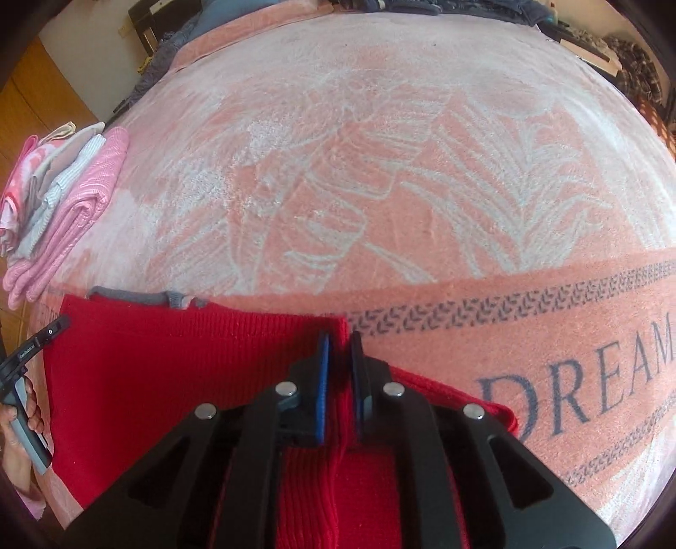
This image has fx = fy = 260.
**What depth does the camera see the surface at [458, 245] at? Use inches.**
Approximately 5.3in.

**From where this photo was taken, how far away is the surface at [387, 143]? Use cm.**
Approximately 17.9cm.

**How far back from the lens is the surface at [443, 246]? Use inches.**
Approximately 5.4in.

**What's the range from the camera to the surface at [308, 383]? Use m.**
Approximately 0.084m.

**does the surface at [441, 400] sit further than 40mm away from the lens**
Yes.

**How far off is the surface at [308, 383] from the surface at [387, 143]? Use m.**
Approximately 0.175m.

